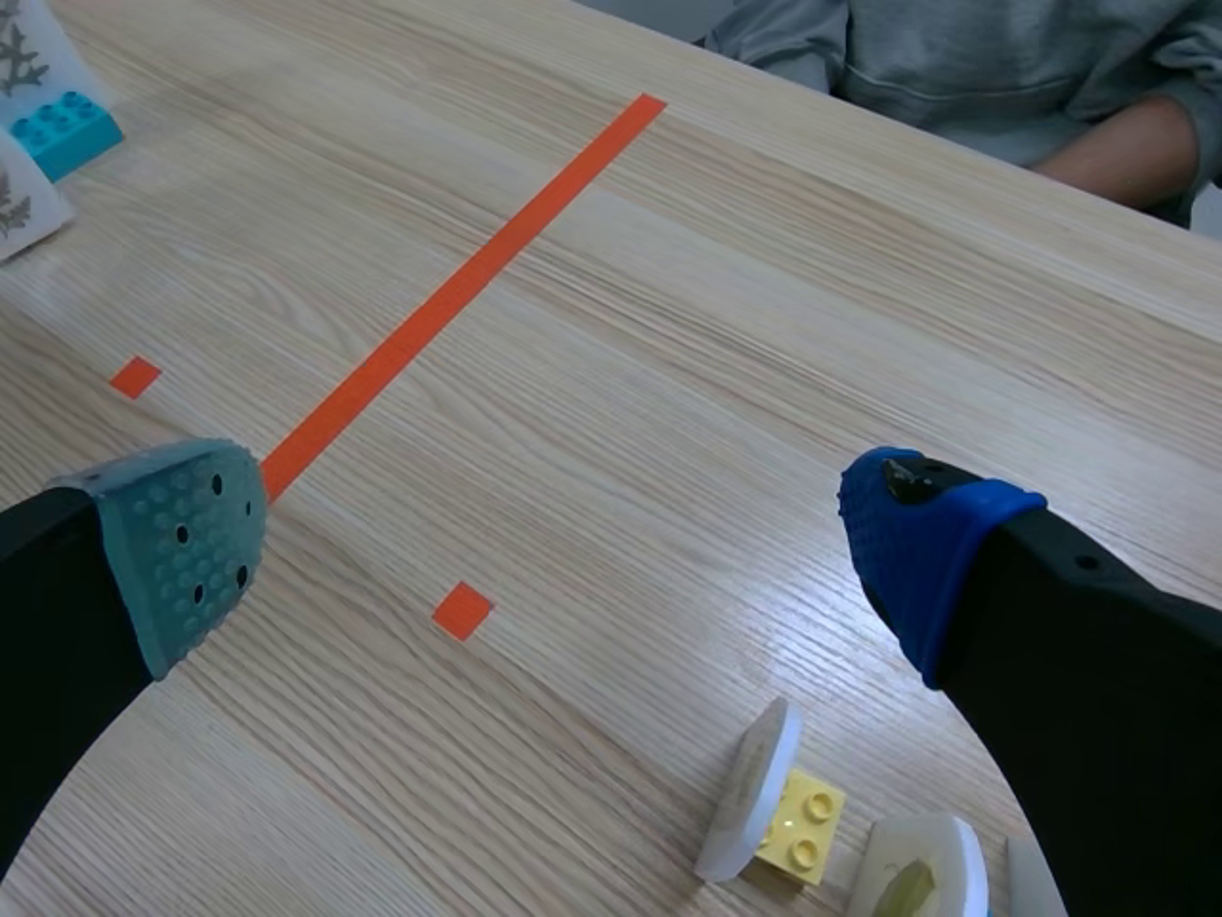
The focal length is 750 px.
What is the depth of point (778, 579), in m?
0.320
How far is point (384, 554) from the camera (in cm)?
32.7
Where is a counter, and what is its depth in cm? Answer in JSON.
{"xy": [764, 383], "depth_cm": 36.9}
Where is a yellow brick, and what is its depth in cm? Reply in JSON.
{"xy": [806, 828], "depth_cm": 25.6}
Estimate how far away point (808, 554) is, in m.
0.325
